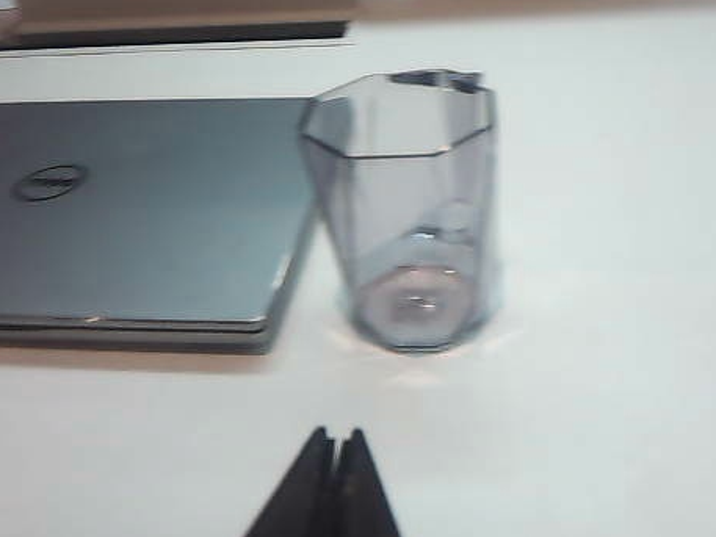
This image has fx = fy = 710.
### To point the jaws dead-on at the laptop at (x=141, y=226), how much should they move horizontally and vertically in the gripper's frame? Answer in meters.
left 0.137 / down 0.137

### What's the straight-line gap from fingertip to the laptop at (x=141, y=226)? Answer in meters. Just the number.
0.312

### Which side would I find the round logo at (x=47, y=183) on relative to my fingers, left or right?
left

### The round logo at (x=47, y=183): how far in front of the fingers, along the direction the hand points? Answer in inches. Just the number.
11.5

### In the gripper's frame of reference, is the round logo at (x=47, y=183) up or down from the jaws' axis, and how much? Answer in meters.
down 0.141

